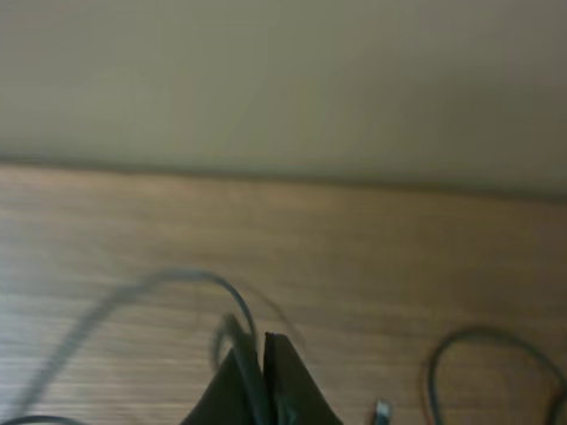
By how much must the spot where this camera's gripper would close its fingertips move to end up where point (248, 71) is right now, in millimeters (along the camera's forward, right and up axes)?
(142, -17, 122)

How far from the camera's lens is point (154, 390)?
0.818 feet

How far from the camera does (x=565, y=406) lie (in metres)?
0.306

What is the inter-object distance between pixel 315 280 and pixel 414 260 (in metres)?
0.092

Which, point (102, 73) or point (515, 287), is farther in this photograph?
point (515, 287)

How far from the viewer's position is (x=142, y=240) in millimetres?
292

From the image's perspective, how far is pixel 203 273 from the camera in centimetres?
29.1

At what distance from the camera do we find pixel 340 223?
1.108 ft

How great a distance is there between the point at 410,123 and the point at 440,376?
7.60 inches

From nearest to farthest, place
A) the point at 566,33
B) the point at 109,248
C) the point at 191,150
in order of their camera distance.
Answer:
the point at 566,33, the point at 109,248, the point at 191,150

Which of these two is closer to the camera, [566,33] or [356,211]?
[566,33]

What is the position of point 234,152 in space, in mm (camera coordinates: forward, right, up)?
(313, -40, 49)

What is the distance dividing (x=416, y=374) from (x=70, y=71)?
318 millimetres

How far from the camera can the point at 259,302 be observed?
11.45 inches

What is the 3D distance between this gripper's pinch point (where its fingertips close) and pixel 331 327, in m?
0.211

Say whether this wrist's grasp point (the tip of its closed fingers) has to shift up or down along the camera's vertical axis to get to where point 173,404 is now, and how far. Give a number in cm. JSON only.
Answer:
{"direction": "down", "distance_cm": 9.2}

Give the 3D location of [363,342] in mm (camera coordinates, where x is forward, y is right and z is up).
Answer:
(294, 60, -99)

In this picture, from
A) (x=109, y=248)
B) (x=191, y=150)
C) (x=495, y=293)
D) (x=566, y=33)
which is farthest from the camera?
(x=495, y=293)

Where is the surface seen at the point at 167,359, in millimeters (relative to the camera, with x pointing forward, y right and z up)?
(259, -80, -101)

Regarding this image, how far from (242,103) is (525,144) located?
0.238 meters

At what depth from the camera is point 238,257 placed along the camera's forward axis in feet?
0.994

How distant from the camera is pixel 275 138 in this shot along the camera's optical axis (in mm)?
299

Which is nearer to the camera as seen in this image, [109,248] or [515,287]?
[109,248]

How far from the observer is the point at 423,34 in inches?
8.72

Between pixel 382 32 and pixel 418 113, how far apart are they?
84 mm

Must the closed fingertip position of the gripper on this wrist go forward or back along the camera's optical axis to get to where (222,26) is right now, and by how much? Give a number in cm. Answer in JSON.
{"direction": "forward", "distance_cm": 11.3}

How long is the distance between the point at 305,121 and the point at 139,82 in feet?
0.383
